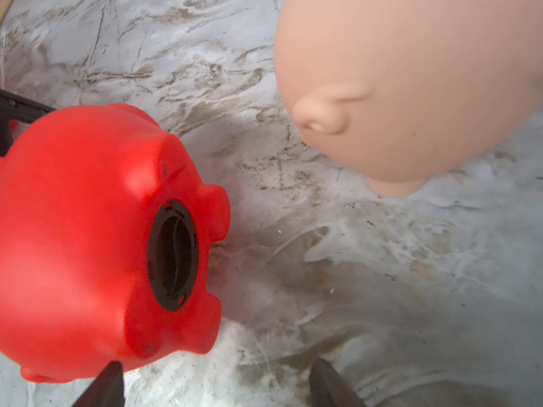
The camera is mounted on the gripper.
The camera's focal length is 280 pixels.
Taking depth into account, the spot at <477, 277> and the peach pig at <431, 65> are 10.0 centimeters apart.
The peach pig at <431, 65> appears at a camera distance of 8.9 centimeters.
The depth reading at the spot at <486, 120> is 10.2 centimeters.
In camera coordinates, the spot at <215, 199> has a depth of 13.6 centimeters.
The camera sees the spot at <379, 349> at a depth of 14.2 centimeters.
